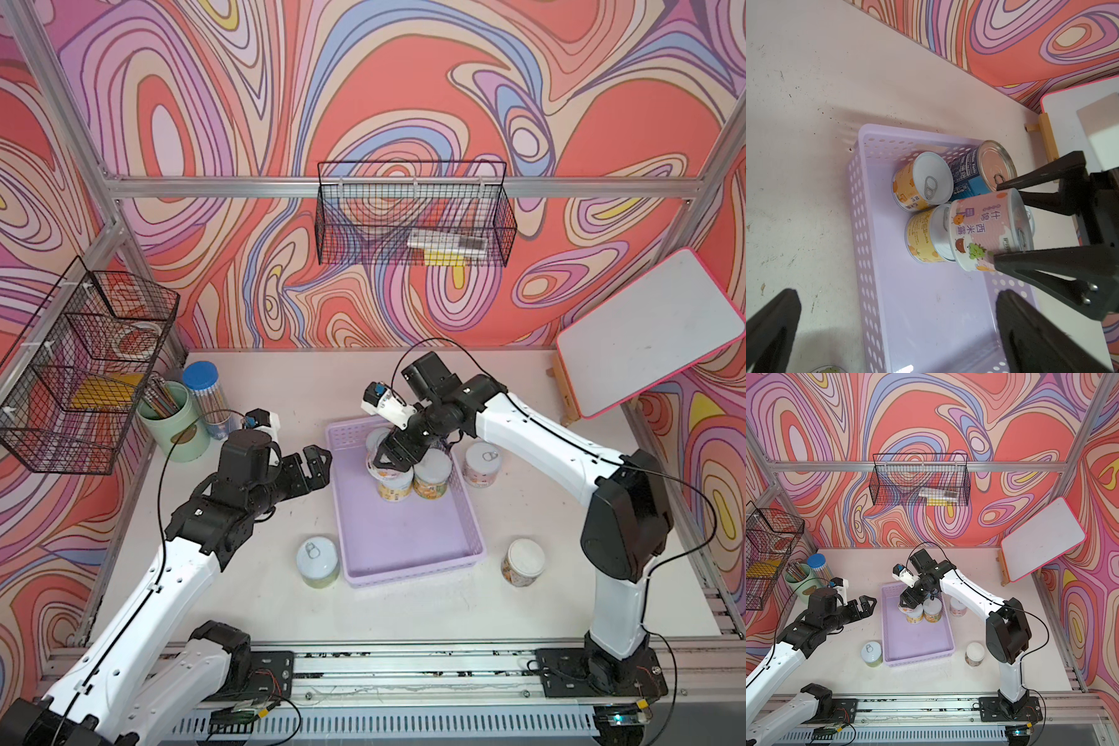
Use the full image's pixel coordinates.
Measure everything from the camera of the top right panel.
Say which is more distant from the camera: the point at (902, 117) or the yellow tin at (921, 239). -> the point at (902, 117)
Is the point at (832, 163) at a shallower depth than the point at (868, 353)? -> no
Along the viewing direction, how far away is the point at (1116, 296)? Roughly is fine. -> 16cm
